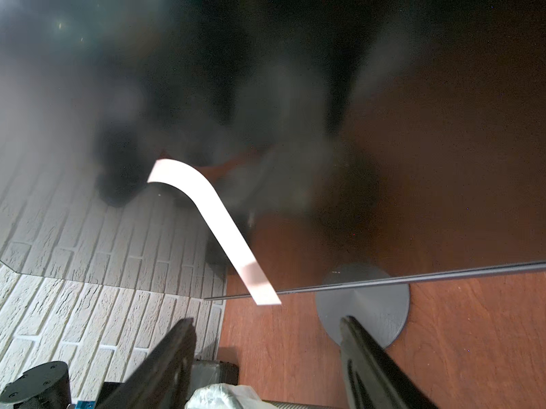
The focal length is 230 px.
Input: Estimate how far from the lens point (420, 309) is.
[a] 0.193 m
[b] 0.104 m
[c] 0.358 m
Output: c
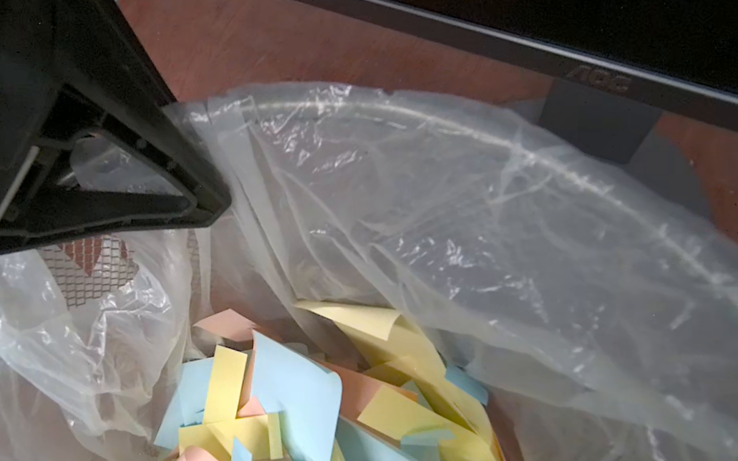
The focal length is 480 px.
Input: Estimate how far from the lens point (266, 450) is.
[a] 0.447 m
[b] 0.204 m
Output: b
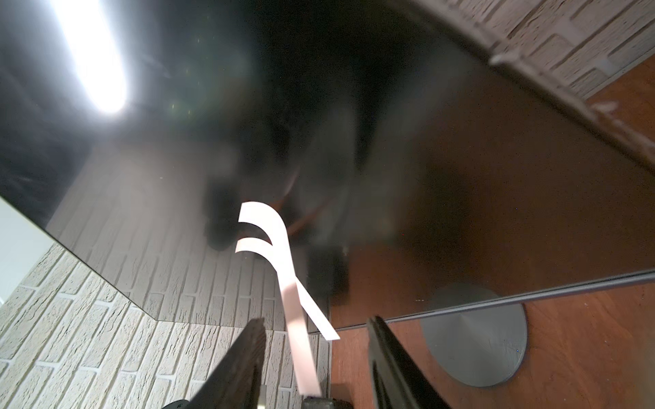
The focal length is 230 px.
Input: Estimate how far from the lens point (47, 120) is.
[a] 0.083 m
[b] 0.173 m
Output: a
